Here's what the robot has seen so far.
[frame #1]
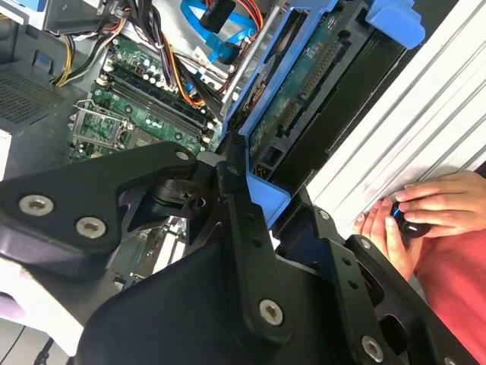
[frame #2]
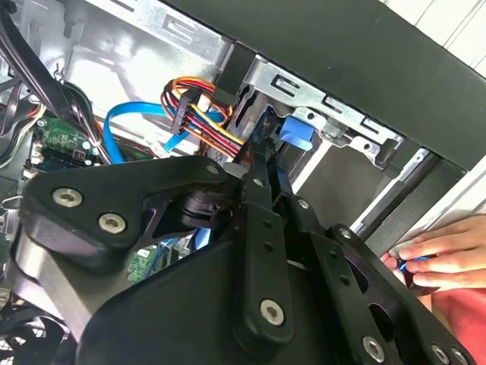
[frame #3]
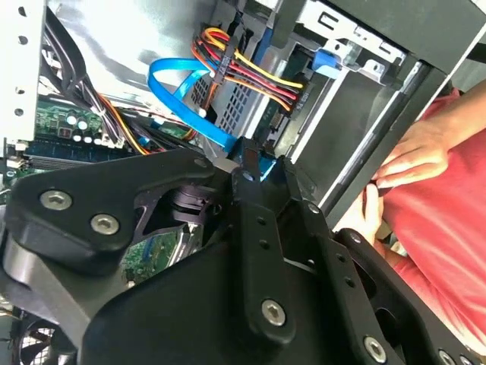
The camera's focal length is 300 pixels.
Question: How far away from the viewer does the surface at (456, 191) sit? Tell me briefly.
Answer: Somewhere near 640 mm.

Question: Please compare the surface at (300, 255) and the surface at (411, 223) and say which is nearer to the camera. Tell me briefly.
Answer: It looks like the surface at (300, 255) is nearer.

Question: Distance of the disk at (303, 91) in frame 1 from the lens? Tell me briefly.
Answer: Around 113 mm.

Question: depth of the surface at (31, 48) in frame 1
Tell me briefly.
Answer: It's about 381 mm away.

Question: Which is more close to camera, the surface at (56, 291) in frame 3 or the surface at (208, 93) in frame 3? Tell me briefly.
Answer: the surface at (56, 291) in frame 3

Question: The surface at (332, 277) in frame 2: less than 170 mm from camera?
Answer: Yes

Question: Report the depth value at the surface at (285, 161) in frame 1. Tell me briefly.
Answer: About 124 mm.

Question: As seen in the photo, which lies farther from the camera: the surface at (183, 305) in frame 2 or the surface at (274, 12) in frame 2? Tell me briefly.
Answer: It would be the surface at (274, 12) in frame 2.

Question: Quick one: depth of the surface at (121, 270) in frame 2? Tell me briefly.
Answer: It's roughly 70 mm from the lens.

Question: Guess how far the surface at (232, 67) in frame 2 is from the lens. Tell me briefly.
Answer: It's about 120 mm away.

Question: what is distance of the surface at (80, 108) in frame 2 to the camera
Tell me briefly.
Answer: Looks like 217 mm.

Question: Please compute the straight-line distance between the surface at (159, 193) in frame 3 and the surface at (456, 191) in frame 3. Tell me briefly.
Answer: They're about 734 mm apart.

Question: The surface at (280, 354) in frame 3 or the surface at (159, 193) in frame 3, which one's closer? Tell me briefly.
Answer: The surface at (280, 354) in frame 3 is closer to the camera.

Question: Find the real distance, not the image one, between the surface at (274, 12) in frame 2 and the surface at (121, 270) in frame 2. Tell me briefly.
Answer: Close to 99 mm.

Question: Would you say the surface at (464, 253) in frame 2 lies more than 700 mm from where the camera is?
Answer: No

